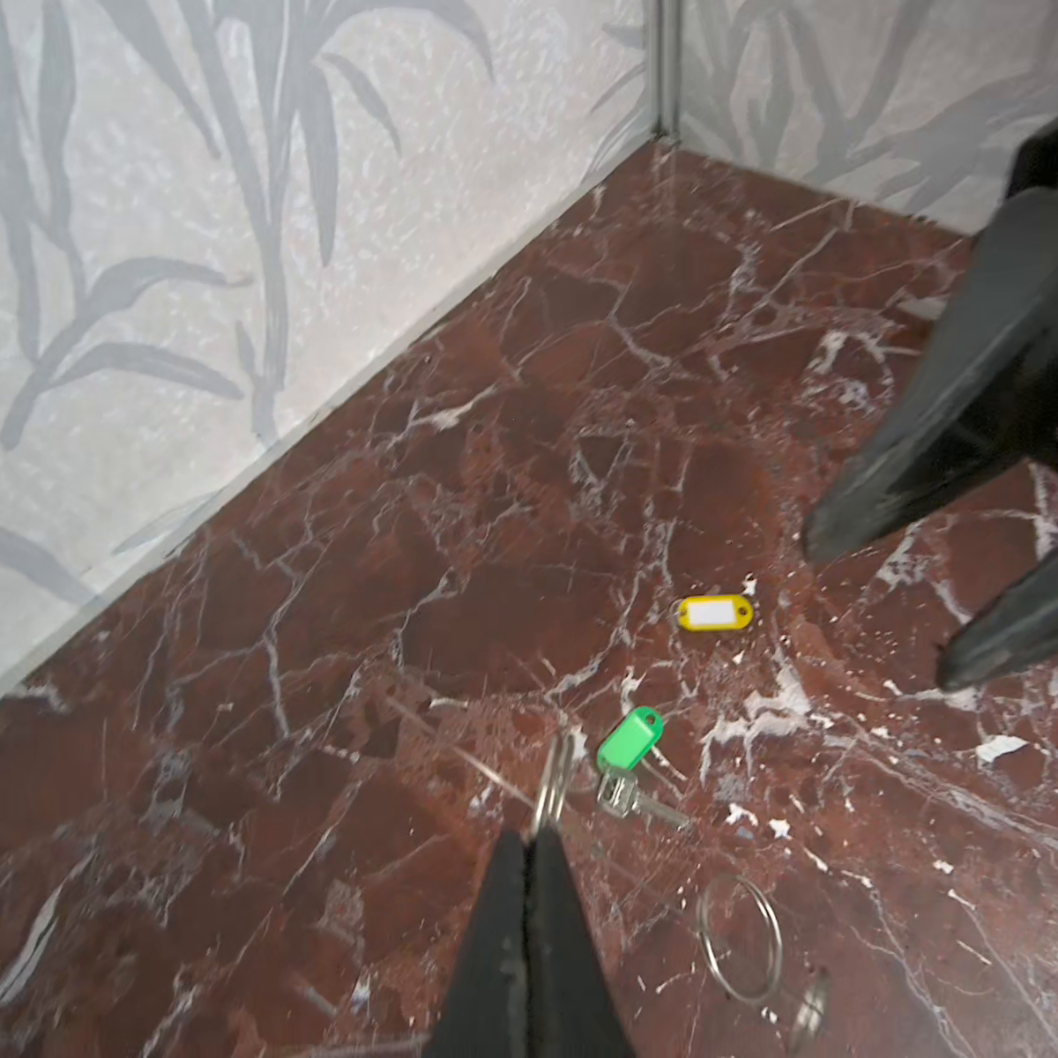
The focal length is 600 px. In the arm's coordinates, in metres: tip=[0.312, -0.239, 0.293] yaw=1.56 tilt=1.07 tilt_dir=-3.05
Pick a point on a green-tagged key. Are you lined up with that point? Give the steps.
Green-tagged key: at (637, 733)
Going straight down, the gripper lands at: (616, 934)
Offset right in the image ≈ 0.022 m
Offset up in the image ≈ 0.099 m
Image right, in the arm's axes = (cos(yaw), sin(yaw)) = (cos(1.56), sin(1.56)) = (0.011, 1.000)
Image up, in the arm's axes = (-sin(yaw), cos(yaw)) = (-1.000, 0.011)
Move = offset right × image right + offset up × image up = 0.022 × (0.011, 1.000) + 0.099 × (-1.000, 0.011) = (-0.099, 0.023) m
Target = tip + move = (0.312, -0.239) + (-0.099, 0.023) = (0.213, -0.216) m
Length of the move = √((-0.099)² + 0.023²) = 0.102 m
Lined up (within 0.02 m)? 0.102 ≥ 0.02, so no
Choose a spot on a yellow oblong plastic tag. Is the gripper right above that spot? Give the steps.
Yellow oblong plastic tag: at (702, 611)
Going straight down, the gripper lands at: (616, 934)
Offset right in the image ≈ 0.074 m
Offset up in the image ≈ 0.173 m
Image right, in the arm's axes = (cos(yaw), sin(yaw)) = (cos(1.56), sin(1.56)) = (0.011, 1.000)
Image up, in the arm's axes = (-sin(yaw), cos(yaw)) = (-1.000, 0.011)
Move = offset right × image right + offset up × image up = 0.074 × (0.011, 1.000) + 0.173 × (-1.000, 0.011) = (-0.172, 0.076) m
Target = tip + move = (0.312, -0.239) + (-0.172, 0.076) = (0.140, -0.163) m
Length of the move = √((-0.172)² + 0.076²) = 0.188 m
Lined up (within 0.02 m)? 0.188 ≥ 0.02, so no
